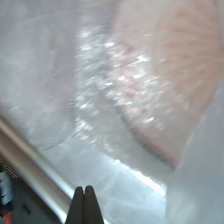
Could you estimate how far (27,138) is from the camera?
200mm

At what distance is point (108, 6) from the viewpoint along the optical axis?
0.164 meters

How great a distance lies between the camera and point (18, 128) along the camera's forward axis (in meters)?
0.203

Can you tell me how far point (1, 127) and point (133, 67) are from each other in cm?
18.8

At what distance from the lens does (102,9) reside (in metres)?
0.165

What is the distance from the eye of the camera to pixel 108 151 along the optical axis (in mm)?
172

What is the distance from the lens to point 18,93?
0.200m

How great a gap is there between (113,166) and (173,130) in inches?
2.50

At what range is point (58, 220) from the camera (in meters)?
0.191

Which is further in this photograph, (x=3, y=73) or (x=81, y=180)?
(x=3, y=73)

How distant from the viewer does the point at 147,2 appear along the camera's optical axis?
0.507 feet

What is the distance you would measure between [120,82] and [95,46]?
0.143 feet

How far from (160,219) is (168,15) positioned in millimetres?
164

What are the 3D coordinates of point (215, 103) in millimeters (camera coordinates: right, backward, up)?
(78, -146, 7)

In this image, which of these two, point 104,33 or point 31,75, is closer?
point 104,33

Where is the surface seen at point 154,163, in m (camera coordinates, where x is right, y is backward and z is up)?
(0.036, -0.161, -0.042)

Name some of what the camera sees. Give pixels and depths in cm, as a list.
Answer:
- orange sunburst (175, 56): 15.1 cm

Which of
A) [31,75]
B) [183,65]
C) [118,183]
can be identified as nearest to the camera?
[183,65]
